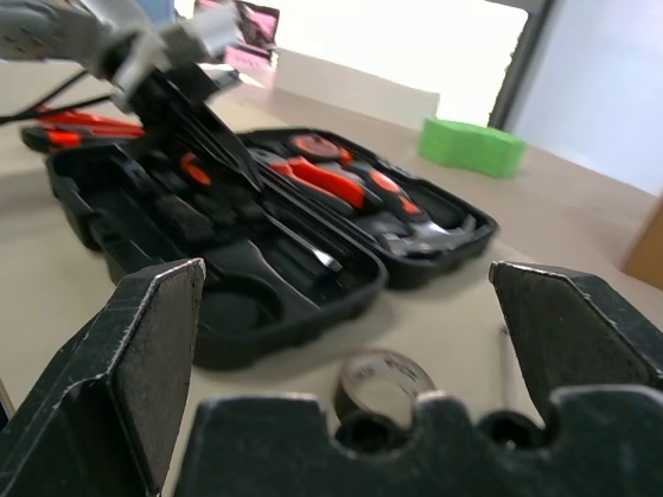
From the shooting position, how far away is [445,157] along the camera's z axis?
1.856 ft

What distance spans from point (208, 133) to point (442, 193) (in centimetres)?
20.1

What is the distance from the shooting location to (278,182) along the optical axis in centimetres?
35.1

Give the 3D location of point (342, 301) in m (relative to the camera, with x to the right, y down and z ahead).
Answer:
(0.006, 0.029, 0.257)

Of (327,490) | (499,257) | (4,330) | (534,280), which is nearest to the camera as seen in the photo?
(327,490)

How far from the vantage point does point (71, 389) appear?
55 mm

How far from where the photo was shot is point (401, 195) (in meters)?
0.386

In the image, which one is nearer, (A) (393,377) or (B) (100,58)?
(A) (393,377)

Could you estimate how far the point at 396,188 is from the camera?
1.309 ft

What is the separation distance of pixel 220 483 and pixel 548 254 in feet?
1.272

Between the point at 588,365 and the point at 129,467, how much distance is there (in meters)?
0.067

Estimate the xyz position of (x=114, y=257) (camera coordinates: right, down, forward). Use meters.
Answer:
(-0.114, 0.005, 0.244)

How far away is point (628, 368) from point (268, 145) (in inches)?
16.15

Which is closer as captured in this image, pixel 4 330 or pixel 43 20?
pixel 4 330

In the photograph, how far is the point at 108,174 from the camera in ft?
1.102

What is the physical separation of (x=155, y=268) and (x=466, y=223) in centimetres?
32.5

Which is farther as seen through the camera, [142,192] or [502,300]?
[142,192]

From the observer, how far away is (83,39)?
303 millimetres

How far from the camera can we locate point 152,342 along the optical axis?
2.69 inches

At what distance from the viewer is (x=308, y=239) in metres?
0.314

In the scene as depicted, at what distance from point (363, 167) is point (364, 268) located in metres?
0.160

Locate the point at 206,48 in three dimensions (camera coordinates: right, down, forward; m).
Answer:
(-0.079, -0.127, 0.298)

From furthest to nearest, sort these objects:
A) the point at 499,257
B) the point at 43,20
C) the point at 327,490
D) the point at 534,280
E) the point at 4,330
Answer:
the point at 499,257
the point at 43,20
the point at 4,330
the point at 534,280
the point at 327,490
